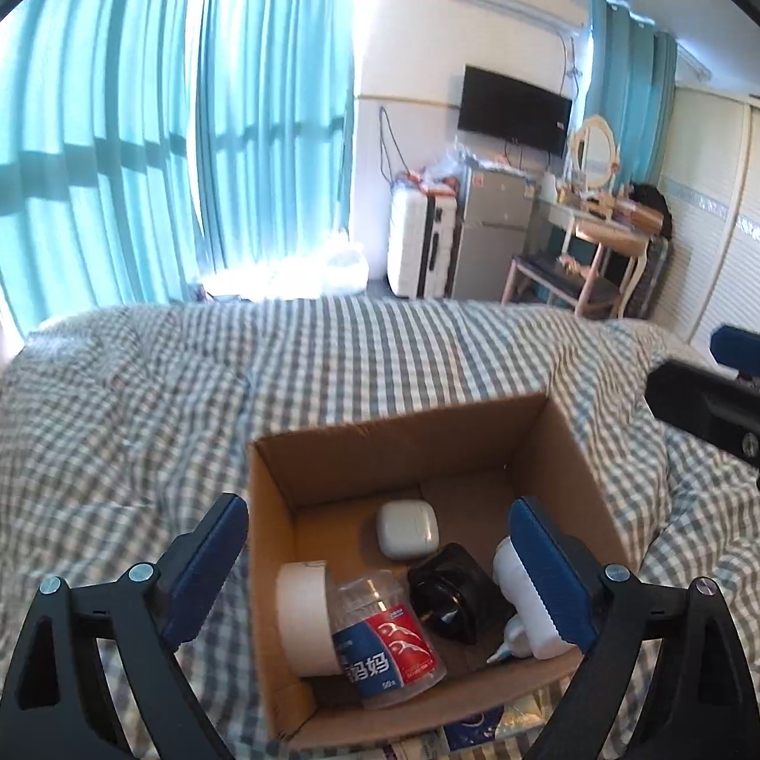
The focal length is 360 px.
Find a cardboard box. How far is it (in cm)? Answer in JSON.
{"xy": [392, 451], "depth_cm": 26.0}
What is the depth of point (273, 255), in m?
2.119
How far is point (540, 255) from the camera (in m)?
1.601
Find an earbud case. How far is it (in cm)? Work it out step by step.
Position in the image: (407, 529)
Opposite edges: (376, 532), (438, 526)
Apparent size = √((438 − 376)² + (532 − 526)²) = 62 px
True size ≈ 4.9 cm
Distance = focal length × true size ÷ apparent size = 360 × 4.9 ÷ 62 = 28.5 cm
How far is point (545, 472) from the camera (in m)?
0.263
